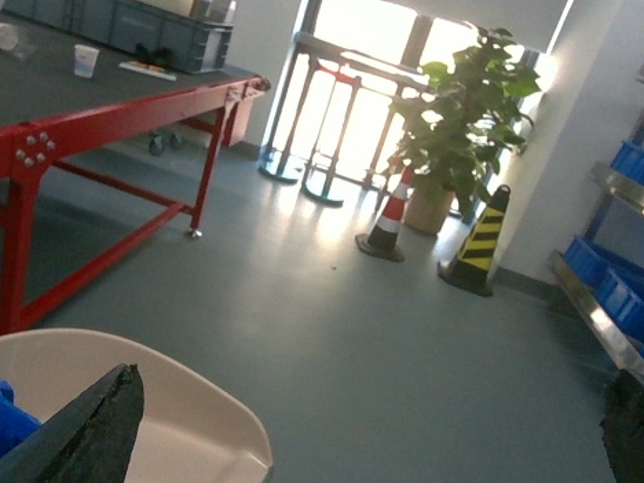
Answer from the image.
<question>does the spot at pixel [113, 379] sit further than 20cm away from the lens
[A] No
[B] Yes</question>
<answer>A</answer>
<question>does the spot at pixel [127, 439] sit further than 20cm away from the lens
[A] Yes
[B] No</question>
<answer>B</answer>
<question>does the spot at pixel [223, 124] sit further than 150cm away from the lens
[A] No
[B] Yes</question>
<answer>B</answer>
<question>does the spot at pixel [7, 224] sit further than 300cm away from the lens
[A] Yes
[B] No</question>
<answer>B</answer>
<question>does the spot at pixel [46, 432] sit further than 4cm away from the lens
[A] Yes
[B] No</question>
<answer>A</answer>
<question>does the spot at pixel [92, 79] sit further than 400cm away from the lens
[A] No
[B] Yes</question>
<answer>A</answer>
